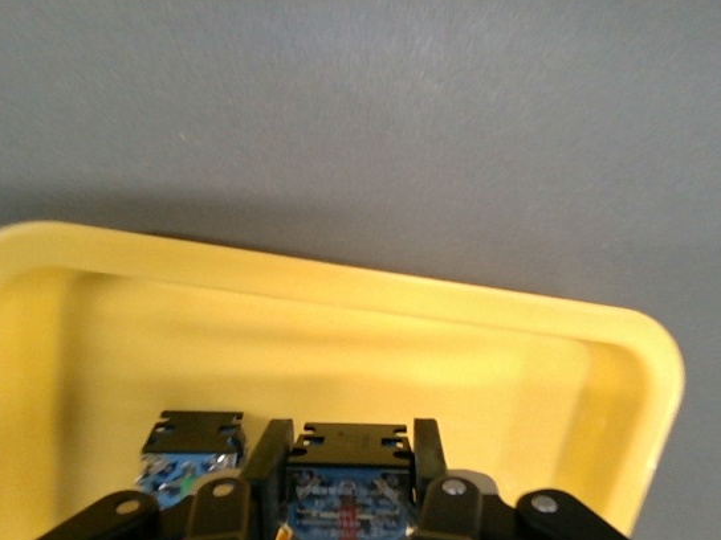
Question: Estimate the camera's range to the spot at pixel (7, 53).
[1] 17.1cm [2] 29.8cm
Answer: [1]

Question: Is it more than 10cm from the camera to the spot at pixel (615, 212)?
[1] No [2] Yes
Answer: [2]

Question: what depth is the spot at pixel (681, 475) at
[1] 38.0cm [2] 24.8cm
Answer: [2]

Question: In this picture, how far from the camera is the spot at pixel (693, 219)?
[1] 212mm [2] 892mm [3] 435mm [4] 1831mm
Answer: [1]

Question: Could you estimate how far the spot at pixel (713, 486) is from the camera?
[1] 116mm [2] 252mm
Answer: [2]

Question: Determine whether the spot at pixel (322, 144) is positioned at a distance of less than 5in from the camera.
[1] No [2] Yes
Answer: [1]

